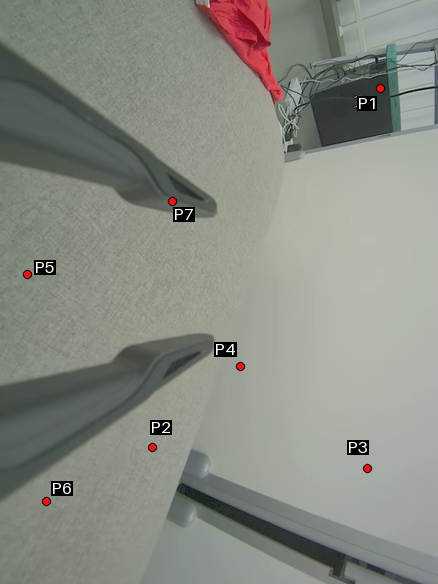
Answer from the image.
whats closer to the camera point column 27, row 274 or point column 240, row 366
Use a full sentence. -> For point column 27, row 274 versus point column 240, row 366, closer to the camera is point column 27, row 274.
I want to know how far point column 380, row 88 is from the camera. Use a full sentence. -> The distance between the lens and point column 380, row 88 is 1.53 metres.
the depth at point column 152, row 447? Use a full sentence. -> Seen from the camera, point column 152, row 447 lies at a depth of 0.26 metres.
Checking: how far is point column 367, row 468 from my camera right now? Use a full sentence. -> Relative to the camera, point column 367, row 468 sits at a depth of 0.46 metres.
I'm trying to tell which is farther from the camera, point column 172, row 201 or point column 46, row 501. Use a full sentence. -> Of point column 172, row 201 and point column 46, row 501, the more distant from the viewpoint is point column 46, row 501.
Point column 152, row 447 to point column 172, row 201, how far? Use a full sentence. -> In the real scene, point column 152, row 447 and point column 172, row 201 are separated by 0.24 metres, point to point.
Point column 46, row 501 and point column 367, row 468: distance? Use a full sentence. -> Going straight from point column 46, row 501 to point column 367, row 468 covers 0.46 metres.
